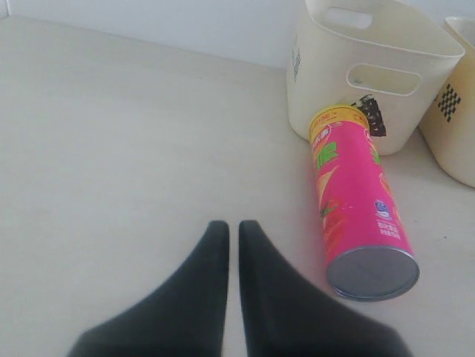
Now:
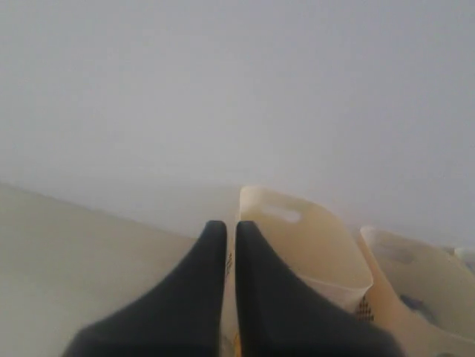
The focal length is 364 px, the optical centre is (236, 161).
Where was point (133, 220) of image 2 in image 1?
[187, 43]
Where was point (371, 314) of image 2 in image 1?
[457, 98]
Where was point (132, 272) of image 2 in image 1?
[195, 85]
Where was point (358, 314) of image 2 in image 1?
[439, 103]
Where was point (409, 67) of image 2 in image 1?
out of view
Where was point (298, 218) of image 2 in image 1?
[369, 21]
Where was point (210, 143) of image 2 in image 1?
out of view
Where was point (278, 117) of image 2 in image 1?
out of view
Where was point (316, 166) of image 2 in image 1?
out of view
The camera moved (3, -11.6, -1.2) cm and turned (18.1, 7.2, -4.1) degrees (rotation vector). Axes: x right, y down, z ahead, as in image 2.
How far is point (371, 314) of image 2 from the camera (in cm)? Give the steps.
Match in image 1: (457, 98)
Lens distortion: small
Without the rotation = (457, 98) rotated by (-18.1, -7.2, 4.1) degrees = (398, 228)
Parallax in y = 228 - 314 = -86 px
Pixels from centre = 228 - 161 = 67 px
Depth = (focal length * move down - pixels from centre * move ahead) / parallax = (364 * (-11.6) - 67 * (-1.2)) / (-86) = (-4222.4 - (-80.4)) / (-86) = -4142 / (-86) = 48.2 cm
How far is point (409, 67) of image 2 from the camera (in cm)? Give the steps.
Match in image 1: out of view, so can't triangulate
Depth by eye ≈ 53.8 cm
